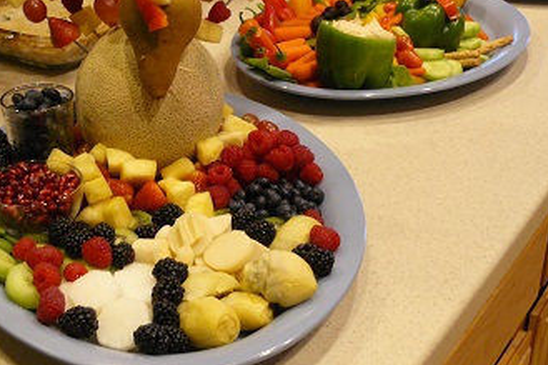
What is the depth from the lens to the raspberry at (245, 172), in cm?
79.1
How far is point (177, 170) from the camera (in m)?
0.81
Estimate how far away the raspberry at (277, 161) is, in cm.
79.0
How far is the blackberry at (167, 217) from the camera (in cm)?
73.3
